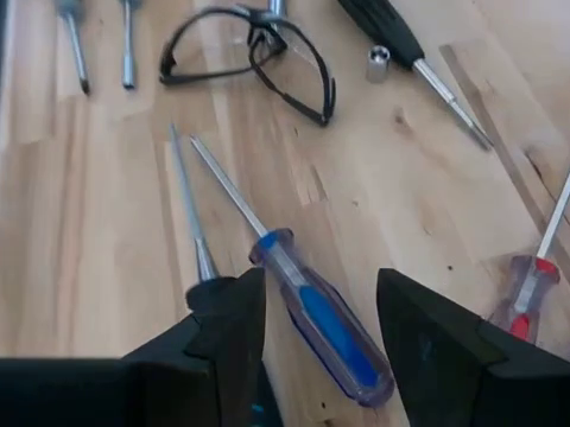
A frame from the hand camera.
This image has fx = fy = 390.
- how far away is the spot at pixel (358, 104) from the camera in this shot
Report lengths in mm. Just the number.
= 282
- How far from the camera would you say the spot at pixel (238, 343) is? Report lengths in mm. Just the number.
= 68
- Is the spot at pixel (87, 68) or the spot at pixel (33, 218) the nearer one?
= spot at pixel (33, 218)
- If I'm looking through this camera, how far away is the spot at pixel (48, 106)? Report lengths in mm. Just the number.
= 322
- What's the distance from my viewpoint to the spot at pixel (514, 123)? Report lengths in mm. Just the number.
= 259
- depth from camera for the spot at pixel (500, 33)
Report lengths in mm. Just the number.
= 291
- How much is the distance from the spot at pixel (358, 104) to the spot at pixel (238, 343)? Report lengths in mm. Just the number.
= 245
